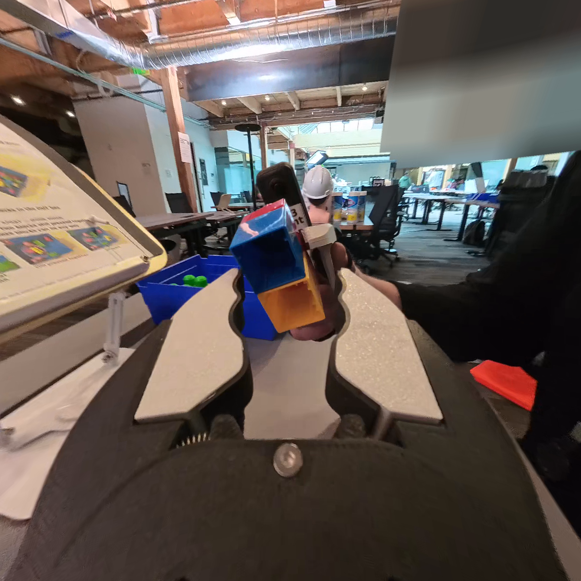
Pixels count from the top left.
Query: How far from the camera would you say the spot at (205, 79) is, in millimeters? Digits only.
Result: 3855
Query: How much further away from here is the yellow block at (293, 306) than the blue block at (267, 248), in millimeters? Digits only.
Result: 24
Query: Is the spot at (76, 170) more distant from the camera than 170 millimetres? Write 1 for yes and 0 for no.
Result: 1
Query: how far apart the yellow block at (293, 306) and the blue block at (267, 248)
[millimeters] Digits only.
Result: 43
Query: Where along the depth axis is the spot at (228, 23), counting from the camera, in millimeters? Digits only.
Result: 3294
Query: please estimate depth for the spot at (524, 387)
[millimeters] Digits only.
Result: 1221
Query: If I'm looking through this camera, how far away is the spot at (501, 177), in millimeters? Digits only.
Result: 4482
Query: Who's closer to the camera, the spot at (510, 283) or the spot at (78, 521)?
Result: spot at (78, 521)
